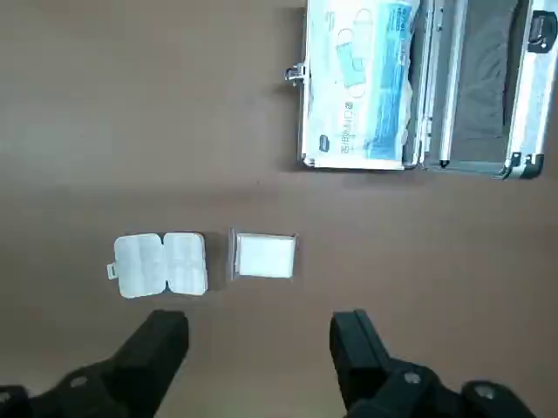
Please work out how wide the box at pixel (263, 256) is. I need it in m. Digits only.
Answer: 0.075
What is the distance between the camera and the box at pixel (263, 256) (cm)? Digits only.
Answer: 57.8
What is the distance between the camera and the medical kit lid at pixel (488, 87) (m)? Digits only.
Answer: 0.363
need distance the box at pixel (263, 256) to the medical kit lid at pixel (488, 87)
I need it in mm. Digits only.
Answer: 395
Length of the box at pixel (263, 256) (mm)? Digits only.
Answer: 119
